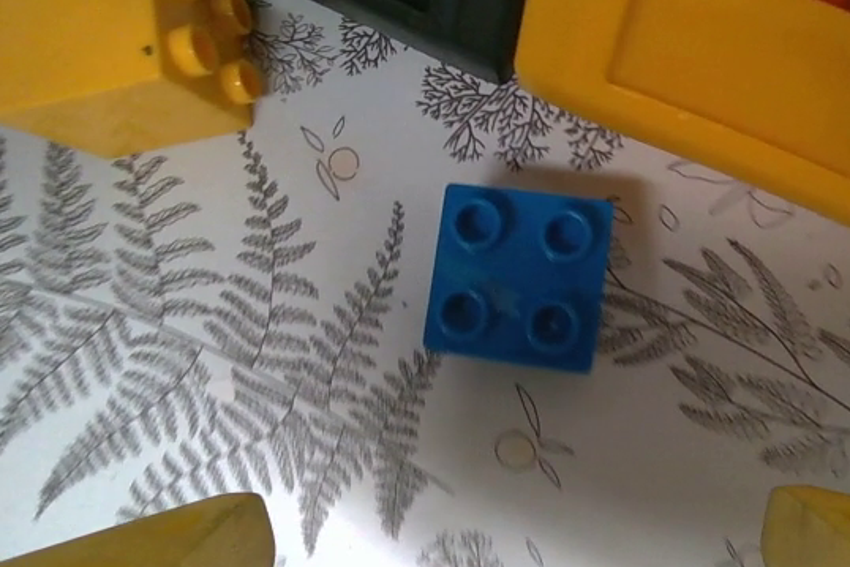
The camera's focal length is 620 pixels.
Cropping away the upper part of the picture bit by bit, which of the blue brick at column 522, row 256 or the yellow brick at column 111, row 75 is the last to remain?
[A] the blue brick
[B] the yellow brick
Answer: [A] the blue brick
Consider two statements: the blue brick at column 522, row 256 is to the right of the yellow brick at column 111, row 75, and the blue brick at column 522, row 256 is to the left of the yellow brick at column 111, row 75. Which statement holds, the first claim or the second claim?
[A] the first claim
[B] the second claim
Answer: [A] the first claim
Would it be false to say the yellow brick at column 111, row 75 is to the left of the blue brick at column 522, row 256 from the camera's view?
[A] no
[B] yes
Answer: [A] no
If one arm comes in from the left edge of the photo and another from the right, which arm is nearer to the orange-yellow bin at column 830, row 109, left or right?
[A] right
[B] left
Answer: [A] right
